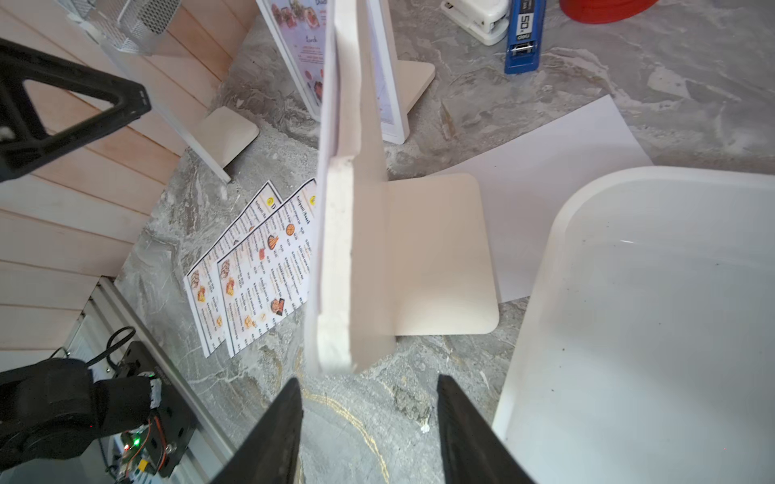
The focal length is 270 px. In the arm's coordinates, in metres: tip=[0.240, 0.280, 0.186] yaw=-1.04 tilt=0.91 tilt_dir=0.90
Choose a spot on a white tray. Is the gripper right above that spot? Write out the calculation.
White tray: pixel (544, 272)
Where the gripper would land: (455, 366)
Error right in the picture: about 0.073 m
Error up in the picture: about 0.057 m
Picture right, in the arm's axes = (cos(yaw), sin(yaw)) = (cos(-1.04), sin(-1.04)) = (0.506, -0.862)
Picture up, in the arm's axes = (-sin(yaw), cos(yaw)) = (0.862, 0.506)
Move = error right * picture right + error up * picture up = 0.073 * (0.506, -0.862) + 0.057 * (0.862, 0.506) = (0.086, -0.034) m
Goal = tip + move = (0.240, 0.280) + (0.086, -0.034) = (0.326, 0.246) m
Distance to move = sqrt(0.086^2 + (-0.034)^2) = 0.092 m
Lined up (within 0.02 m)? 0.092 >= 0.02, so no
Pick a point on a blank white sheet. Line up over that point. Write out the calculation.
Blank white sheet: pixel (544, 159)
Where the gripper would land: (455, 366)
Error right in the picture: about 0.101 m
Error up in the picture: about 0.172 m
Picture right, in the arm's axes = (cos(yaw), sin(yaw)) = (cos(-1.04), sin(-1.04)) = (0.506, -0.862)
Picture up, in the arm's axes = (-sin(yaw), cos(yaw)) = (0.862, 0.506)
Move = error right * picture right + error up * picture up = 0.101 * (0.506, -0.862) + 0.172 * (0.862, 0.506) = (0.199, 0.000) m
Goal = tip + move = (0.240, 0.280) + (0.199, 0.000) = (0.439, 0.280) m
Distance to move = sqrt(0.199^2 + 0.000^2) = 0.199 m
Lined up to begin with (within 0.02 m)? 0.199 >= 0.02, so no
